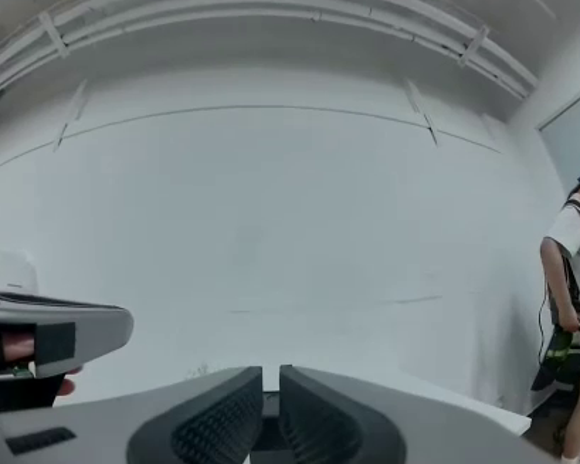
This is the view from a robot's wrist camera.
Is it the surface at <288, 73> or the surface at <214, 275> that's closer to the camera? Answer in JSON.
Answer: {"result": "surface at <214, 275>"}
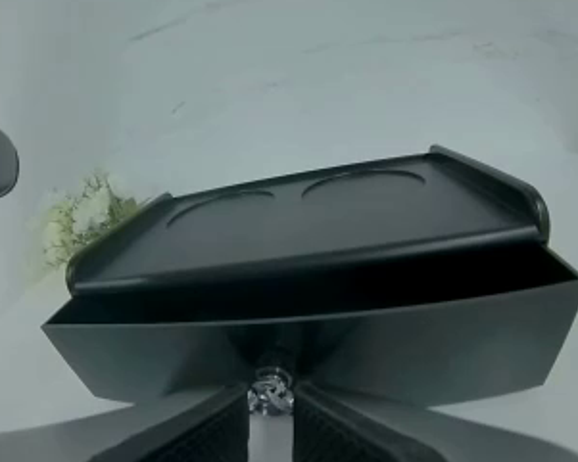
Is it the surface at <89, 298> or the surface at <106, 217> that's closer to the camera? Answer in JSON.
Answer: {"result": "surface at <89, 298>"}
